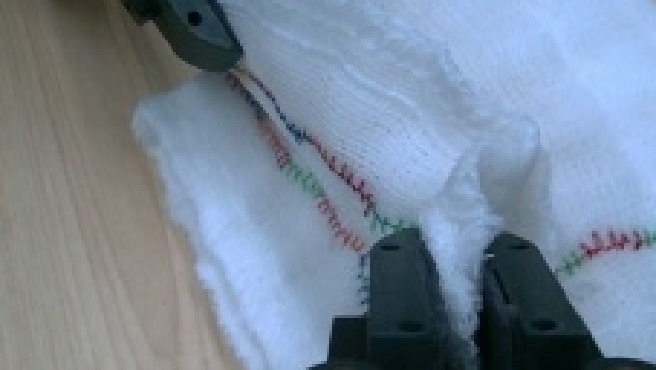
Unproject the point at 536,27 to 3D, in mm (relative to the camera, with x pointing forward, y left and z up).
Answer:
(151, -51, 38)

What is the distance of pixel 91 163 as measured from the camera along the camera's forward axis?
0.614 feet

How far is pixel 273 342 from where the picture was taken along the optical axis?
128 millimetres

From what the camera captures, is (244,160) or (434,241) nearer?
(434,241)

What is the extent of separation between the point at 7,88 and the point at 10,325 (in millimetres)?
84

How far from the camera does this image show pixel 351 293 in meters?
0.111

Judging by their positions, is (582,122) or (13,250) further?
(13,250)

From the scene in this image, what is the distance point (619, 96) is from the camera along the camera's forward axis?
0.456 ft

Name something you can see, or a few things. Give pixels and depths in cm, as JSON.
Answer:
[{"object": "cloth", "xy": [593, 108], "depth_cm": 13.8}]

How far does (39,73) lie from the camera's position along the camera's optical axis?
8.34 inches

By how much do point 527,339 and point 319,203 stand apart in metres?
0.064

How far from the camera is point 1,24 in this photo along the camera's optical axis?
229 millimetres

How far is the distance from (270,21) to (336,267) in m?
0.050

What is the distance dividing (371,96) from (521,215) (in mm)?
33

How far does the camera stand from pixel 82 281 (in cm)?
16.4

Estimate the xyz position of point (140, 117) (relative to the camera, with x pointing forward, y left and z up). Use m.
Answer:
(0.192, 0.054, 0.019)

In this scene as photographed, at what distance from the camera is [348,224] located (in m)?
0.115
